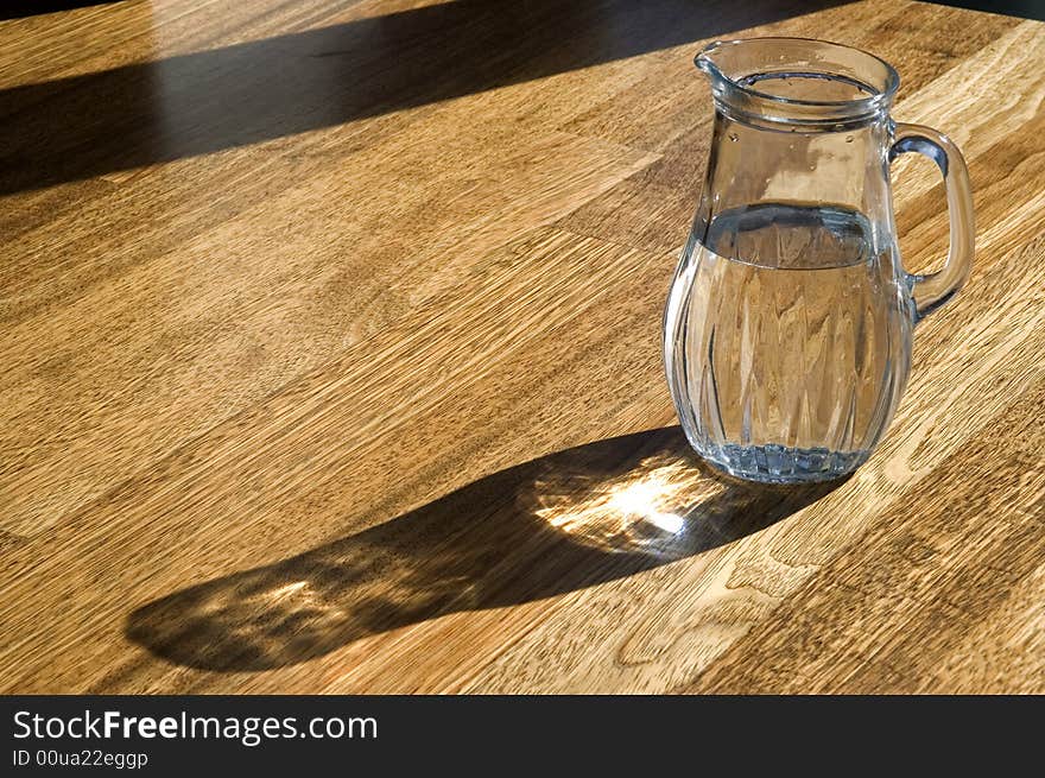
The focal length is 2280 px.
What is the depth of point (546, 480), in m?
1.08
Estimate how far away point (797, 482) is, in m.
1.07
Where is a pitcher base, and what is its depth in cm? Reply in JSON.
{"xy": [781, 462], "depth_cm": 106.3}
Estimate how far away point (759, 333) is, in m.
1.03
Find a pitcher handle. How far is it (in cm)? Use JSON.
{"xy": [956, 210], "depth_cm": 105.5}
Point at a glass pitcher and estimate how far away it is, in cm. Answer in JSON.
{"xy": [803, 263], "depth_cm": 102.7}
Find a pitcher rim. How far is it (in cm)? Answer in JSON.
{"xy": [781, 100], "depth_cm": 99.2}
